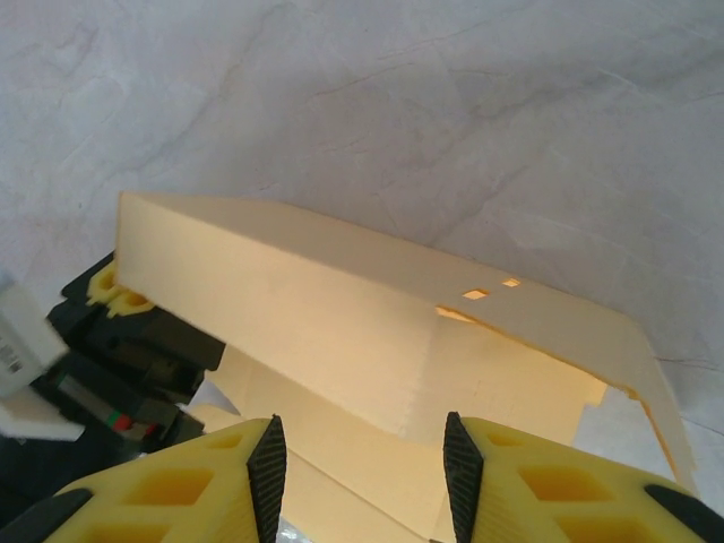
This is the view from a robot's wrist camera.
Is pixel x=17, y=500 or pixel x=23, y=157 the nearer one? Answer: pixel x=17, y=500
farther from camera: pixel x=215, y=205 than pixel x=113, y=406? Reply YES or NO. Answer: YES
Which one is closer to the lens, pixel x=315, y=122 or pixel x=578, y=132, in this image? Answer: pixel x=578, y=132
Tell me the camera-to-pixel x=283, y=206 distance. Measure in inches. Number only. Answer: 9.9
